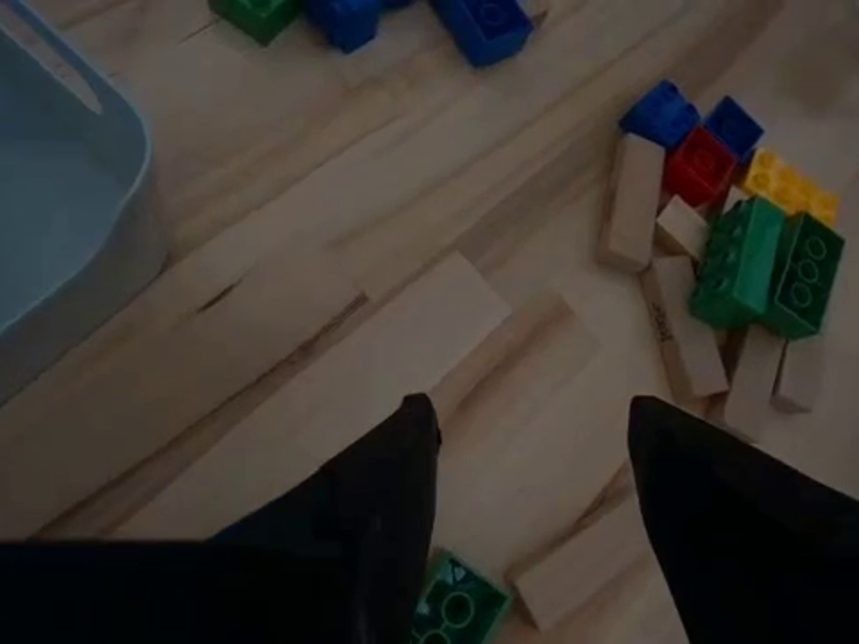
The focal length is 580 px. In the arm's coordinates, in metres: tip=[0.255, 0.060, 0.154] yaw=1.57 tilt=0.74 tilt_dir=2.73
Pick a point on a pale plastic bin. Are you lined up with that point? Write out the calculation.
Pale plastic bin: at (36, 231)
Spot straight below the gripper: (387, 478)
Error right in the image ≈ -0.148 m
Error up in the image ≈ 0.092 m
Image right, in the arm's axes = (cos(yaw), sin(yaw)) = (cos(1.57), sin(1.57)) = (0.001, 1.000)
Image up, in the arm's axes = (-sin(yaw), cos(yaw)) = (-1.000, 0.001)
Move = error right * image right + error up * image up = -0.148 * (0.001, 1.000) + 0.092 * (-1.000, 0.001) = (-0.092, -0.148) m
Target = tip + move = (0.255, 0.060) + (-0.092, -0.148) = (0.163, -0.088) m
Length of the move = sqrt((-0.092)^2 + (-0.148)^2) = 0.174 m
Lined up (within 0.02 m)? 0.174 >= 0.02, so no
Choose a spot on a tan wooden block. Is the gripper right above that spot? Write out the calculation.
Tan wooden block: at (636, 194)
Spot straight below the gripper: (387, 478)
Error right in the image ≈ 0.122 m
Error up in the image ≈ 0.150 m
Image right, in the arm's axes = (cos(yaw), sin(yaw)) = (cos(1.57), sin(1.57)) = (0.001, 1.000)
Image up, in the arm's axes = (-sin(yaw), cos(yaw)) = (-1.000, 0.001)
Move = error right * image right + error up * image up = 0.122 * (0.001, 1.000) + 0.150 * (-1.000, 0.001) = (-0.150, 0.122) m
Target = tip + move = (0.255, 0.060) + (-0.150, 0.122) = (0.105, 0.182) m
Length of the move = sqrt((-0.150)^2 + 0.122^2) = 0.193 m
Lined up (within 0.02 m)? 0.193 >= 0.02, so no
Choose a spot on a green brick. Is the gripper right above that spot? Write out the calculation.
Green brick: at (736, 274)
Spot straight below the gripper: (387, 478)
Error right in the image ≈ 0.154 m
Error up in the image ≈ 0.096 m
Image right, in the arm's axes = (cos(yaw), sin(yaw)) = (cos(1.57), sin(1.57)) = (0.001, 1.000)
Image up, in the arm's axes = (-sin(yaw), cos(yaw)) = (-1.000, 0.001)
Move = error right * image right + error up * image up = 0.154 * (0.001, 1.000) + 0.096 * (-1.000, 0.001) = (-0.096, 0.154) m
Target = tip + move = (0.255, 0.060) + (-0.096, 0.154) = (0.159, 0.214) m
Length of the move = sqrt((-0.096)^2 + 0.154^2) = 0.181 m
Lined up (within 0.02 m)? 0.181 >= 0.02, so no
